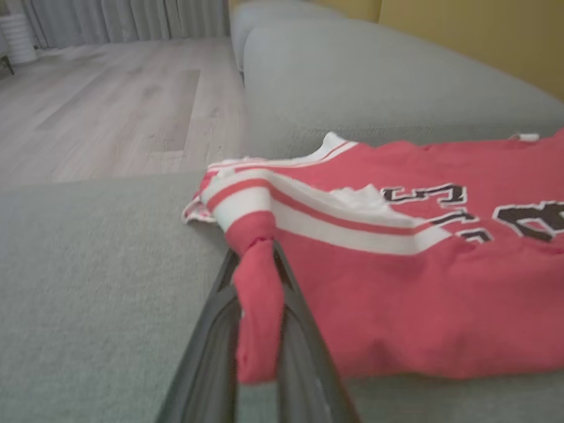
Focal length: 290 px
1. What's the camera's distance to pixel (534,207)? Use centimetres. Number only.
21.2
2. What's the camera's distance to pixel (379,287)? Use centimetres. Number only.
12.9
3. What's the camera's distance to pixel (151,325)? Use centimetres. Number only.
13.7
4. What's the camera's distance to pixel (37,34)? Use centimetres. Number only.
260.3
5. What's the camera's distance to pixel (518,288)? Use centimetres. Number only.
14.5
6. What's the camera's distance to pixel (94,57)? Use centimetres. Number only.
228.4
